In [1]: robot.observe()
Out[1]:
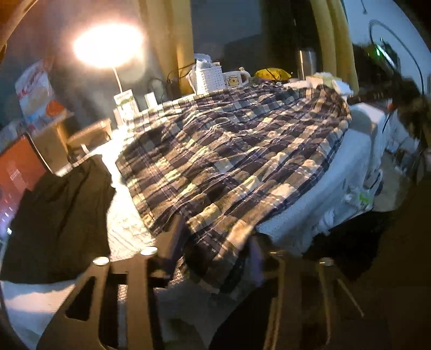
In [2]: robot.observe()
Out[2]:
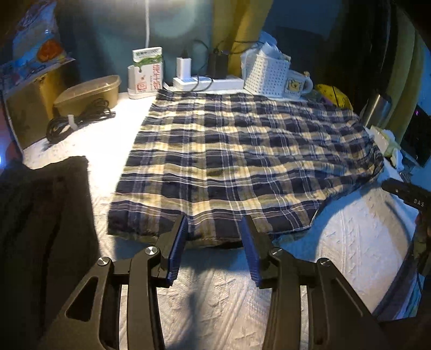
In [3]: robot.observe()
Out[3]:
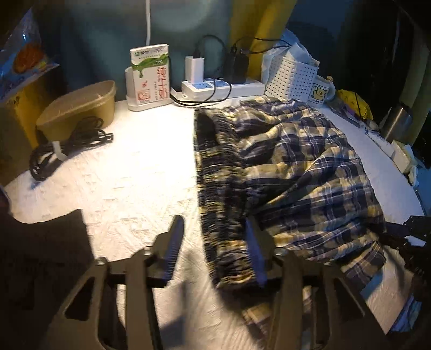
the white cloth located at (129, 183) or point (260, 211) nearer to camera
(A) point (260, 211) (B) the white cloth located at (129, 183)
A
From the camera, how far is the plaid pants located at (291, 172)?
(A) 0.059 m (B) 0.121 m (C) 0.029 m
B
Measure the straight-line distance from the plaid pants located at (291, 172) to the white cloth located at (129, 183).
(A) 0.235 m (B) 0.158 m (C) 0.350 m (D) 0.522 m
B
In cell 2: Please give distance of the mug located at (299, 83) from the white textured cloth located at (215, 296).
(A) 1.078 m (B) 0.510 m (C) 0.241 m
B
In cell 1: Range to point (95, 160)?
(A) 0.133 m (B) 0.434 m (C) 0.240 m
C
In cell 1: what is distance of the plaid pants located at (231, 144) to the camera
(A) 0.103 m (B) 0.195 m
B
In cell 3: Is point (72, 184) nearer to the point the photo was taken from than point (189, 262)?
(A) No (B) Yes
A
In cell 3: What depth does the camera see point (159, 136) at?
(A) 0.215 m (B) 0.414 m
A
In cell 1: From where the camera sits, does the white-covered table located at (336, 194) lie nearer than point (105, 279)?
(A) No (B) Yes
A
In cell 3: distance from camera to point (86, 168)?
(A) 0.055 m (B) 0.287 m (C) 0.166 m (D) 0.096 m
C
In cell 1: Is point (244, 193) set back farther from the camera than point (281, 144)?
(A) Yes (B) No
B
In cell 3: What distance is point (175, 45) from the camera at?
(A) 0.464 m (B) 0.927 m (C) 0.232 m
C
